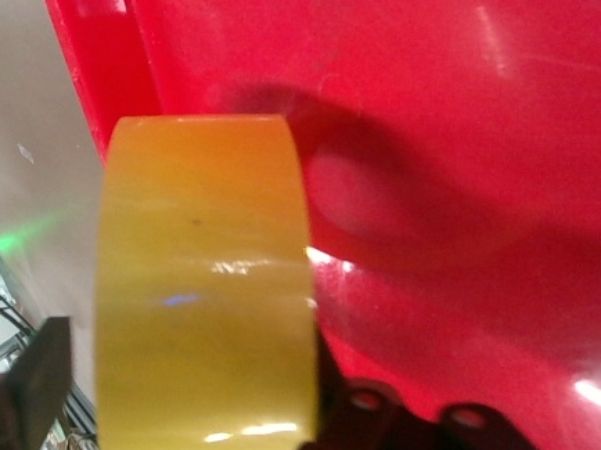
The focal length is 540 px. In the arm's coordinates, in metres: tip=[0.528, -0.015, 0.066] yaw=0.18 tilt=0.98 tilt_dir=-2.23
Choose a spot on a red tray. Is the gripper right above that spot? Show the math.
Red tray: at (468, 21)
Going straight down, the gripper lands at: (327, 229)
Offset right in the image ≈ 0.026 m
Offset up in the image ≈ 0.095 m
Image right, in the arm's axes = (cos(yaw), sin(yaw)) = (cos(0.18), sin(0.18)) = (0.984, 0.179)
Image up, in the arm's axes = (-sin(yaw), cos(yaw)) = (-0.179, 0.984)
Move = offset right · image right + offset up · image up = 0.026 · (0.984, 0.179) + 0.095 · (-0.179, 0.984) = (0.009, 0.098) m
New position = tip + move = (0.528, -0.015) + (0.009, 0.098) = (0.537, 0.083) m
Length of the move = √(0.009² + 0.098²) = 0.098 m
Lined up (within 0.02 m)? 0.098 ≥ 0.02, so no
